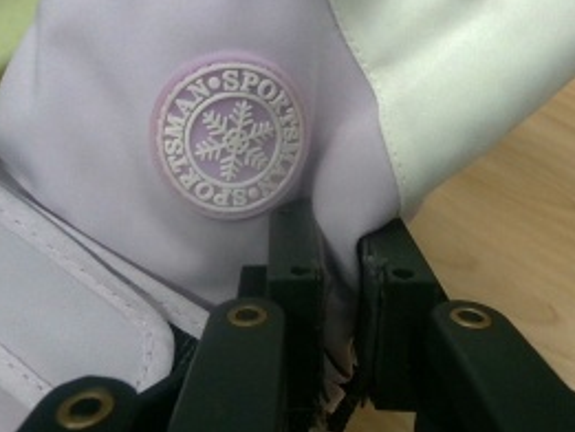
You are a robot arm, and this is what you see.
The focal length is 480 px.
**Please tell me the depth of point <487, 428> as seen from the camera. (Unit: inches)**
2.1in

**Tell me the distance from the camera to point <113, 285>. (Unit: inches)**
3.7in

**So how far is point <340, 38> from the round snowflake badge @ <228, 139> (inches)?**
1.2in

**Checking: how far is the round snowflake badge @ <228, 139> from my camera right now (inches)?**
3.8in

**Determine whether point <476, 188> or point <247, 98> is closer to the camera.**
point <247, 98>

**Checking: how far is point <18, 210> from my camera right now (inches)?**
3.7in

**Distance between point <476, 188> and point <375, 31> please
(Unit: inches)**
7.4in

